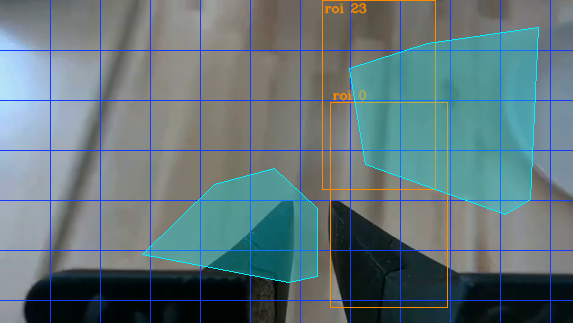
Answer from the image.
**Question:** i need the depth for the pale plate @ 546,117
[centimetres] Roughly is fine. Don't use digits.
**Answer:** Thirty centimetres

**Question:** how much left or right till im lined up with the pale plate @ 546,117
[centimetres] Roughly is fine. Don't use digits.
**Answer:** Twenty-six centimetres to the right

